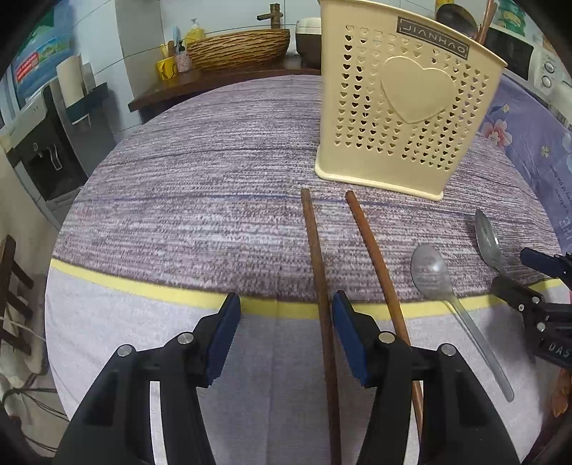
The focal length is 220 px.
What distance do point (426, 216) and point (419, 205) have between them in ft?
0.04

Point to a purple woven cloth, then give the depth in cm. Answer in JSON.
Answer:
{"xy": [200, 200], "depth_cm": 17.8}

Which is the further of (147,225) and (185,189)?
(185,189)

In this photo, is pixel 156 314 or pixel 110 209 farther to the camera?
pixel 110 209

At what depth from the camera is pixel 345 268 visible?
13.9 centimetres

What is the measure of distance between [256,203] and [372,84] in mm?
126

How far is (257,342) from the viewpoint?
11.3cm

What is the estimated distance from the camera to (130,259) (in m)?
0.14

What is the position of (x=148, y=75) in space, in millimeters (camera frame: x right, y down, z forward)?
(-570, -681, 572)

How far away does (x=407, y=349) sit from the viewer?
6.7 cm

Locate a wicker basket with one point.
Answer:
(237, 48)

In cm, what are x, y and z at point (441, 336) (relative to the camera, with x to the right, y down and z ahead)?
(10.1, 6.3, 10.6)

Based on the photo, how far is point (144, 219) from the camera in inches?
6.61

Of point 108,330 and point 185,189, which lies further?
point 185,189

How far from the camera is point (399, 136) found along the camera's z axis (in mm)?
139

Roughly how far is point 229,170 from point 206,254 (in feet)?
0.31

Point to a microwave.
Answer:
(526, 61)

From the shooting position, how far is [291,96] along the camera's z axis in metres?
0.33

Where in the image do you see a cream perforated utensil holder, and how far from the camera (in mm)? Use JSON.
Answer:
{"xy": [404, 118], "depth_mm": 124}

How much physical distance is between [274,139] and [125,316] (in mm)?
228

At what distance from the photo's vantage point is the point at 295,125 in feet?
0.84
